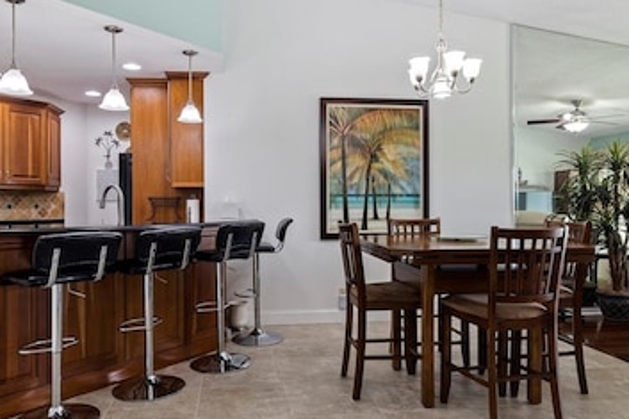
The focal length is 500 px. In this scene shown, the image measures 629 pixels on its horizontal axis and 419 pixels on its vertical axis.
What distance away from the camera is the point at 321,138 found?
466cm

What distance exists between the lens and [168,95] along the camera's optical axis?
4.51 meters

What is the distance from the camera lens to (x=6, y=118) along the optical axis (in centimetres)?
468

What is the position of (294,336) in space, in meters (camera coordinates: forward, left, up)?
(4.19, 0.18, -1.06)

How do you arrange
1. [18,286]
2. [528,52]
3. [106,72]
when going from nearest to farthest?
[18,286] < [106,72] < [528,52]

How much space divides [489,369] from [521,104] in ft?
11.2

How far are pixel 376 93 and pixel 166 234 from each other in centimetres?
271

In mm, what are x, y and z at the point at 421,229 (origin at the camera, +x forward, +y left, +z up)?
(4083, -851, -156)

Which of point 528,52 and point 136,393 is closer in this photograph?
point 136,393

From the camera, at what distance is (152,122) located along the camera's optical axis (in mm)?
4521

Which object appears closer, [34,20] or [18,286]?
[18,286]

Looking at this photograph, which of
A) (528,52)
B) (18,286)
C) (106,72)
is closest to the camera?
(18,286)

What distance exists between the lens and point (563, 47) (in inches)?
202

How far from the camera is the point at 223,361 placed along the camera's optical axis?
11.0ft

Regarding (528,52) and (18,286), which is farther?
(528,52)

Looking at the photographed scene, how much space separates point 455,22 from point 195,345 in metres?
3.85

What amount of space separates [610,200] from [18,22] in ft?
17.3

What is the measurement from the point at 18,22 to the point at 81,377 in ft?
7.34

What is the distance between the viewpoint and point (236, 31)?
4.51m

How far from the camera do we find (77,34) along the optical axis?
3.28 m

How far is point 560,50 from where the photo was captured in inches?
202

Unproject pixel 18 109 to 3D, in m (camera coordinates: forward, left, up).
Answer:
(4.77, 2.96, 1.00)

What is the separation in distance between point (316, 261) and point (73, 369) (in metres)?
2.38
